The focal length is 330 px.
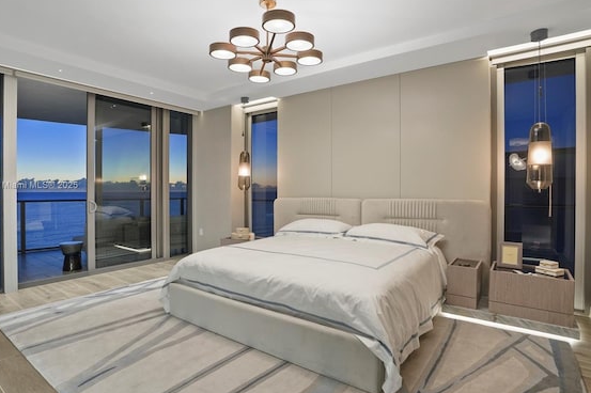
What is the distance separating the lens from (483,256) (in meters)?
3.64

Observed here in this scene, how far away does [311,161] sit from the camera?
16.2ft

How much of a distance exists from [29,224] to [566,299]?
6.65 m

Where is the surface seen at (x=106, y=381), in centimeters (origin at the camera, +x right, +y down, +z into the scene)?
(-119, 117, 210)

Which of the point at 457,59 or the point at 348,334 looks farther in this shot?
the point at 457,59

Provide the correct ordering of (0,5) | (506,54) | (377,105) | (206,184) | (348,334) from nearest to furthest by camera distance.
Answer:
1. (348,334)
2. (0,5)
3. (506,54)
4. (377,105)
5. (206,184)

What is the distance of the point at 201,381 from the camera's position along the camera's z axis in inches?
83.9

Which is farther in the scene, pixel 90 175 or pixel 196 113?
pixel 196 113

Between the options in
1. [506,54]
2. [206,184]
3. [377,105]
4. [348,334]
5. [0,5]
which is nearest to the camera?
[348,334]

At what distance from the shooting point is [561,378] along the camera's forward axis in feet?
7.40

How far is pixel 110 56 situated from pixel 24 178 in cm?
197

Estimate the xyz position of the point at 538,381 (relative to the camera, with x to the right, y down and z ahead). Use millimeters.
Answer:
(1524, 1165, 2208)

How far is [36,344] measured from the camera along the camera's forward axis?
2580mm

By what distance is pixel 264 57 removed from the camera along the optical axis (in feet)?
9.82

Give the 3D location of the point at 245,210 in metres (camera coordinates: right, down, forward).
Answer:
(-0.89, 0.25, 5.88)

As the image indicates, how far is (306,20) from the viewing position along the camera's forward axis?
310cm

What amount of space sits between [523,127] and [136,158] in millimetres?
5310

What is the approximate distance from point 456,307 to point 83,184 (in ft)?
16.4

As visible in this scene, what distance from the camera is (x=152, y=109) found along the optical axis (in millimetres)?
5534

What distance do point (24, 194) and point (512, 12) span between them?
5.87 m

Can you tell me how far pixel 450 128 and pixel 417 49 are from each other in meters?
1.00

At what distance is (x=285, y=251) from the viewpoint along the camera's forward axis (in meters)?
3.19

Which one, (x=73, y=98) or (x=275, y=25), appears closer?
(x=275, y=25)
